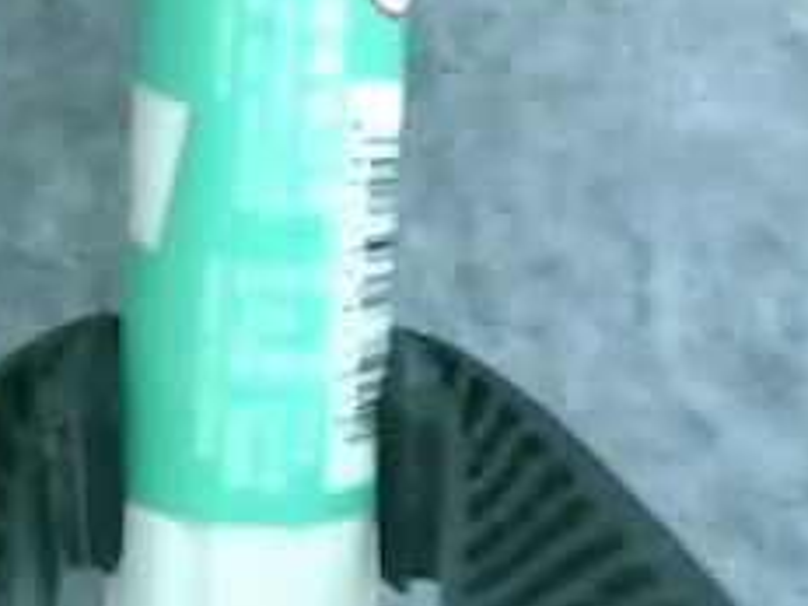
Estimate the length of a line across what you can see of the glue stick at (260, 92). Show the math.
Physical span: about 2.0 cm
Opposite edges: (138, 87), (404, 100)
Span in the image = sqrt((404 - 138)^2 + (100 - 87)^2) = 266 px
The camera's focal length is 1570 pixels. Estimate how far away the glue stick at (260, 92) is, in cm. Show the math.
Depth = focal length * physical span / span in the image = 1570 * 2.0 / 266 = 11.8 cm
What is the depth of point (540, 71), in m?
0.161
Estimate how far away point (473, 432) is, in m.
0.113
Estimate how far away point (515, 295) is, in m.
0.163
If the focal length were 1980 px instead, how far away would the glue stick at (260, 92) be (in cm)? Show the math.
Depth = focal length * physical span / span in the image = 1980 * 2.0 / 266 = 14.9 cm
